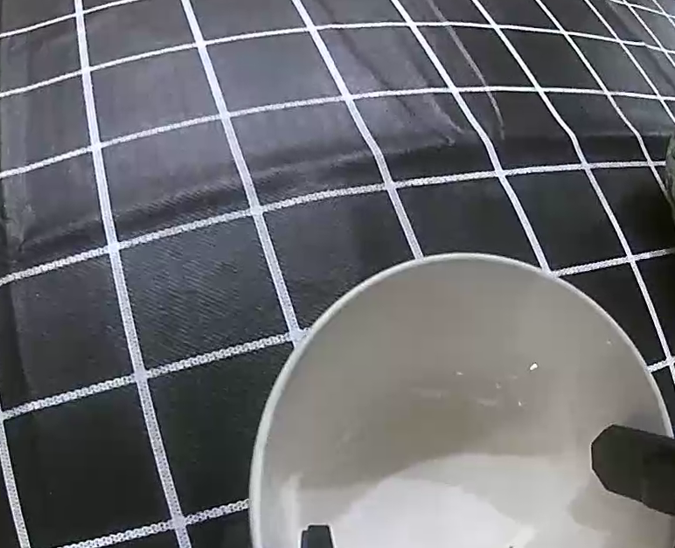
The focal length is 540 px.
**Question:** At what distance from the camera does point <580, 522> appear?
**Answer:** 14.4 cm

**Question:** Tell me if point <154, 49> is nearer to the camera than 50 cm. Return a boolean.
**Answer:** true

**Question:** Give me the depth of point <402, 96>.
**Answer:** 22.3 cm

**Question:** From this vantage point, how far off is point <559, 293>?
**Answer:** 14.5 cm

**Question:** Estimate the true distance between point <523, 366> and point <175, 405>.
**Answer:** 10.7 cm

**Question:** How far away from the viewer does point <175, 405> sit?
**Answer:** 15.2 cm

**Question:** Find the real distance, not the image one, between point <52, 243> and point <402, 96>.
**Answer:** 15.1 cm

